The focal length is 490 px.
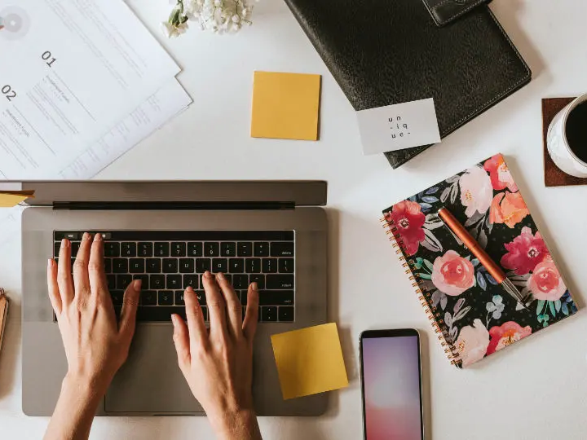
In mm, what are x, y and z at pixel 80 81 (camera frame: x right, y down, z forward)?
(-330, -214, 745)

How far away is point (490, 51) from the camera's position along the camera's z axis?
0.72m

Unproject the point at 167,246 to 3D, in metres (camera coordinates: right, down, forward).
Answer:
(-0.19, 0.04, 0.73)

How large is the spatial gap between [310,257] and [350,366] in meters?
0.18

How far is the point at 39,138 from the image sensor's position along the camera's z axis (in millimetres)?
748

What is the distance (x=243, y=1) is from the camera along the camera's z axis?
0.70 metres

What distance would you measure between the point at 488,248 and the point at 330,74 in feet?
1.19

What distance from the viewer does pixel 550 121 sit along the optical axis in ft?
2.50

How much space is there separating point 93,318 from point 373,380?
0.44 m

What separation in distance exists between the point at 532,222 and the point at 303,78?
0.41m

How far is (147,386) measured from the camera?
0.73 metres

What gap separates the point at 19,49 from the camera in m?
0.74

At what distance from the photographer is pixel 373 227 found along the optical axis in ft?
2.51

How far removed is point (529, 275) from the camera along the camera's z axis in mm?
755

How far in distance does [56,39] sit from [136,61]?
0.13m

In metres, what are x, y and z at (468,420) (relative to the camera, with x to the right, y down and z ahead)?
(0.27, 0.31, 0.76)

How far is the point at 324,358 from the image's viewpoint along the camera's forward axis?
746 mm

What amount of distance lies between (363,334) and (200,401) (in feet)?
0.87
